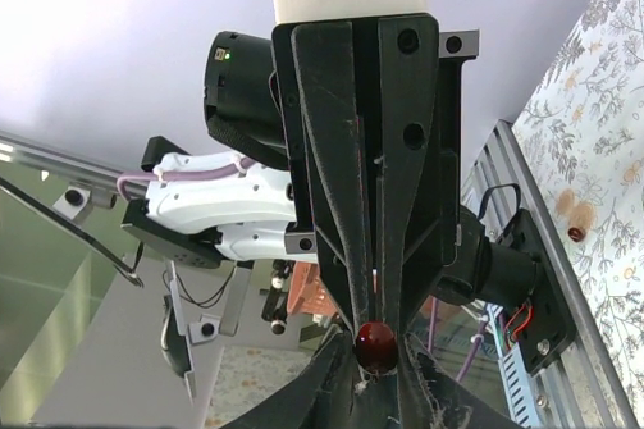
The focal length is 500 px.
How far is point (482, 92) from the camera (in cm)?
71.3
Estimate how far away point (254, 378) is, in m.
2.404
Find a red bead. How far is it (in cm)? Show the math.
Location: (377, 343)
Endpoints: (376, 322), (376, 374)
Span in pixels = 374 − 322 = 52 px
True span ≈ 1.5 cm
Depth = focal length × true span ÷ span in pixels = 500 × 1.5 ÷ 52 = 14.4 cm
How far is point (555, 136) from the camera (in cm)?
57.8
